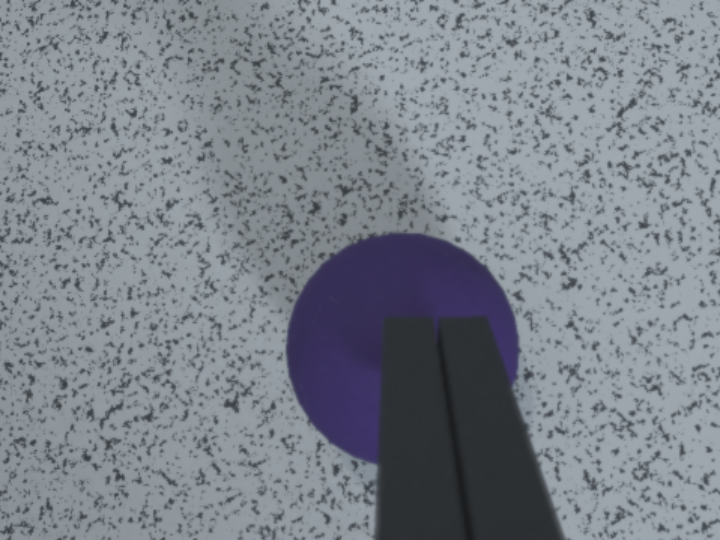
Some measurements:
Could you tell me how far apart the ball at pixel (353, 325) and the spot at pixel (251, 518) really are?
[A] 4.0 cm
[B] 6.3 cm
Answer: [B]
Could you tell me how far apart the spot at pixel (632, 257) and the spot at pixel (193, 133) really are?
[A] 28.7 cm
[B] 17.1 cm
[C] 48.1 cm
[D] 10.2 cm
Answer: [D]
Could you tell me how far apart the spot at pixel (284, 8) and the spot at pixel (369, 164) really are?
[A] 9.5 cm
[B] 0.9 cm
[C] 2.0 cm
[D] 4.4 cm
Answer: [D]
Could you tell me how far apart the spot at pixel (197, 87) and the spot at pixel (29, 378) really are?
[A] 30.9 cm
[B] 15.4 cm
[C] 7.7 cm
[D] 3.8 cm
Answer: [C]
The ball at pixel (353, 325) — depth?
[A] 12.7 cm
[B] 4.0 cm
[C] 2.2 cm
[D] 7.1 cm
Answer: [A]
